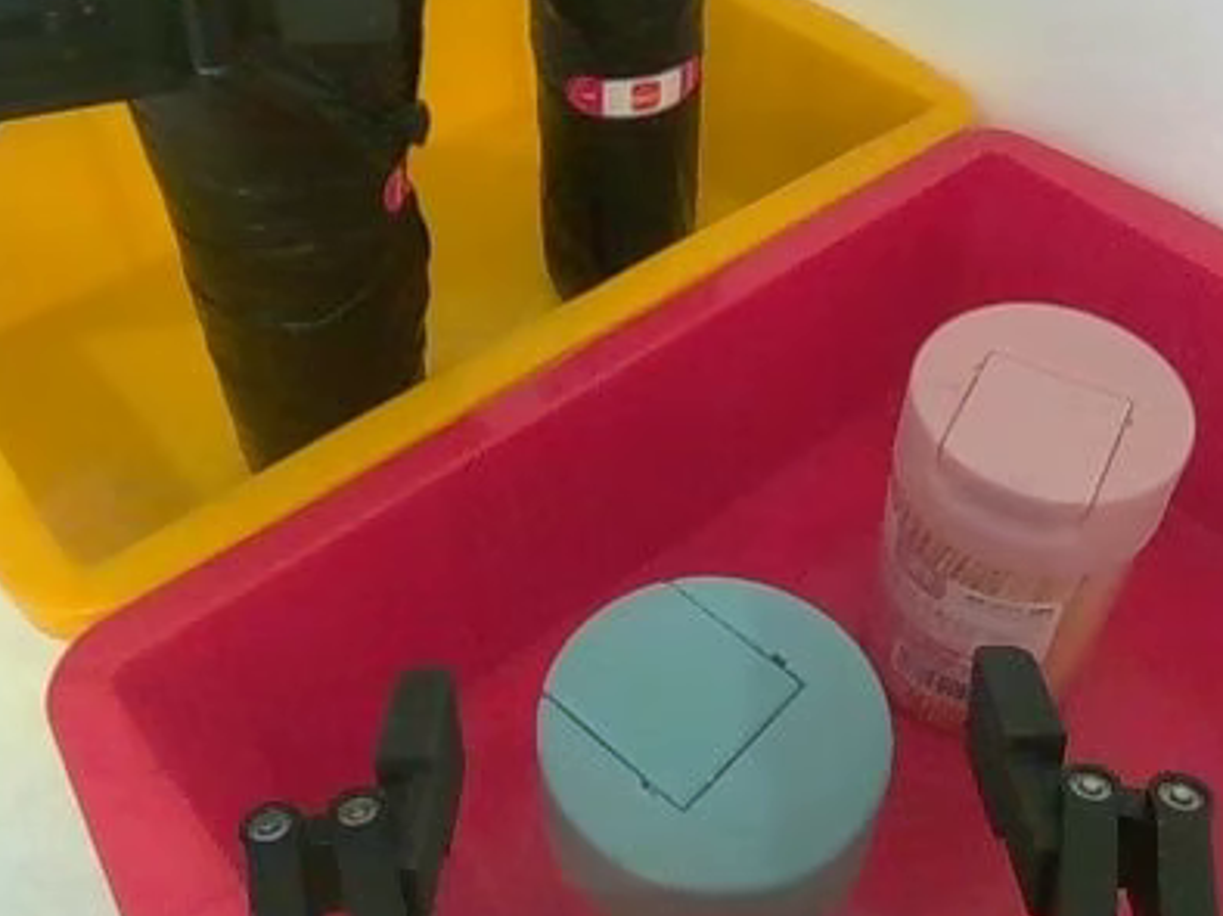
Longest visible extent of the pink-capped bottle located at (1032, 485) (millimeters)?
I'd guess 87 mm.

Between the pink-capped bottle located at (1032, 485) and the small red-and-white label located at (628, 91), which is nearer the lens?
The pink-capped bottle is closer.

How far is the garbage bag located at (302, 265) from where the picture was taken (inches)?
8.9 in, roughly.

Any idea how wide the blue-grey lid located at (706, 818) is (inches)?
Maybe 1.8 in.

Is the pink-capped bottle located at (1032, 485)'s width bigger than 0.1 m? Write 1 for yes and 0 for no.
0

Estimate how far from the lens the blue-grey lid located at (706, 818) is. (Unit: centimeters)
The depth is 15.5 cm.

